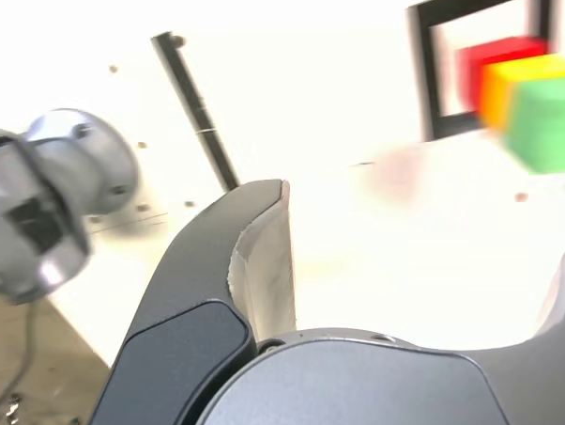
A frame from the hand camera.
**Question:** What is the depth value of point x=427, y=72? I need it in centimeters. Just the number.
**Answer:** 28.3

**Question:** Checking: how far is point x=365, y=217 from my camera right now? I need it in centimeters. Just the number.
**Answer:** 35.8

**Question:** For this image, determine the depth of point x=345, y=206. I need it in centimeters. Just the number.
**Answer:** 35.2

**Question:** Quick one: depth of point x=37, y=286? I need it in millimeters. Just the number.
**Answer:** 259

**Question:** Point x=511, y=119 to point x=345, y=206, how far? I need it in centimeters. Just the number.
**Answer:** 16.5

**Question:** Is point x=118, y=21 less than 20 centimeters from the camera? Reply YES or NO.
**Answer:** NO

